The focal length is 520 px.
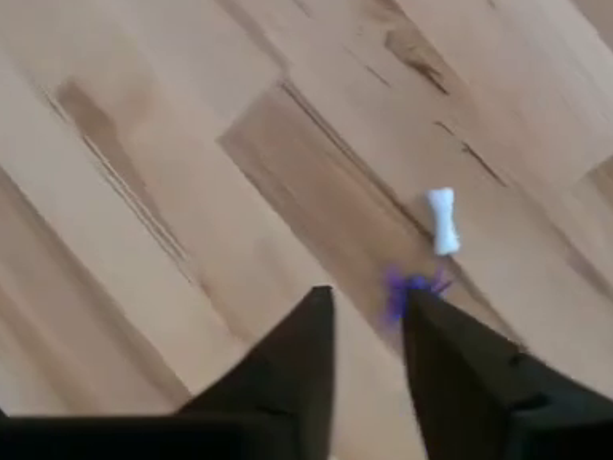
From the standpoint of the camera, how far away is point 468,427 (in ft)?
0.224

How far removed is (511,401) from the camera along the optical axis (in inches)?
2.35

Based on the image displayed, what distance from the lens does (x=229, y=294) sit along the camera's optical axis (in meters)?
0.227

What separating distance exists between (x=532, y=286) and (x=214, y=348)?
13.7 centimetres

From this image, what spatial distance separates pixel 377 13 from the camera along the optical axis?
0.620ft

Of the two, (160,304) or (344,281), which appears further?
(160,304)

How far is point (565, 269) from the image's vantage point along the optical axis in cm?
19.0

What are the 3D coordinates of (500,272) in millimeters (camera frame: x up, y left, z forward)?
(-16, -75, 196)

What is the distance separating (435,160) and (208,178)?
0.093 meters

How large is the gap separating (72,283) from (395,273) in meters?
0.150

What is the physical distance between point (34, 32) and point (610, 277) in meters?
0.256

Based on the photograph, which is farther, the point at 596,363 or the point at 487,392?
the point at 596,363

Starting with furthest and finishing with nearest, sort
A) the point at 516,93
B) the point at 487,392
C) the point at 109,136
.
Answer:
the point at 109,136
the point at 516,93
the point at 487,392

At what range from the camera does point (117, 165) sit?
228mm

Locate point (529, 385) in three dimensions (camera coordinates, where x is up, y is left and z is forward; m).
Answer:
(-0.019, -0.028, 0.064)

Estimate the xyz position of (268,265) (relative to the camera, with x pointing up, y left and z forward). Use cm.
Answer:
(-1.5, 1.6, 21.9)

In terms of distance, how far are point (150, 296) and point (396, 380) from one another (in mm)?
115

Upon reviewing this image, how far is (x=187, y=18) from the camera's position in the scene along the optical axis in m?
0.207

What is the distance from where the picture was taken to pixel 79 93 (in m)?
0.225

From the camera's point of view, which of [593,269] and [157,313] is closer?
[593,269]

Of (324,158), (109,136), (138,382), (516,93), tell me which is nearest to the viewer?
(516,93)

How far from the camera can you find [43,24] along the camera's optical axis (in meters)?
0.223

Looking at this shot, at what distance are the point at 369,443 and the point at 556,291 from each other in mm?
101
